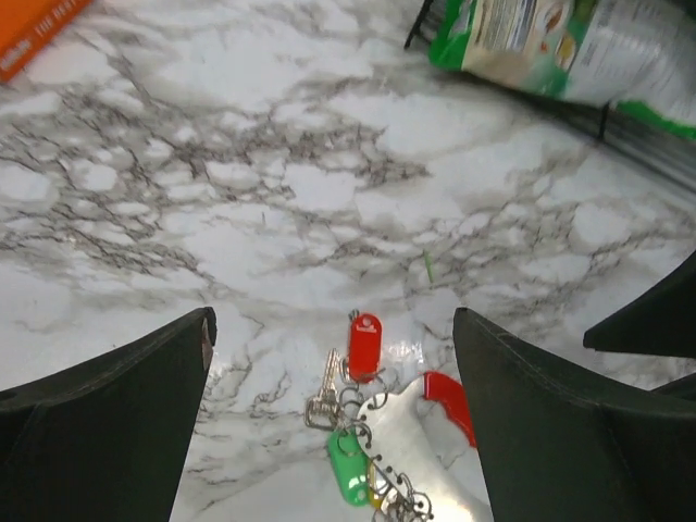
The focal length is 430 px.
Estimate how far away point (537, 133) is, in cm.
41.7
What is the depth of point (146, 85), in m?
0.327
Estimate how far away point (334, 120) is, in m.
0.361
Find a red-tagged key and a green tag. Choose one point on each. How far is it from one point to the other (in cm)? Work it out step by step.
Red-tagged key: at (365, 326), depth ~ 30.4 cm
Green tag: at (349, 461), depth ~ 27.3 cm
Gap across the image ~ 8.3 cm
Depth gap = 30.4 - 27.3 = 3.1 cm
Distance = sqrt(gap across the image**2 + depth gap**2) = sqrt(8.3**2 + 3.1**2) = 8.9 cm
